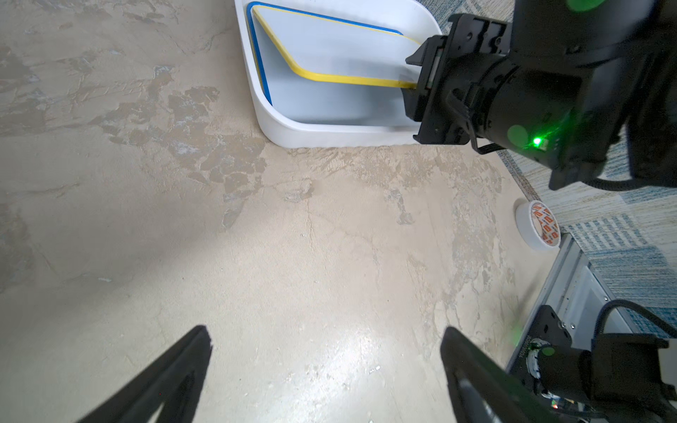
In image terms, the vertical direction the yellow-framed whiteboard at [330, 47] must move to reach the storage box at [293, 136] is down.
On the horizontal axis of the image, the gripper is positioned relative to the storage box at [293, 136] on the right.
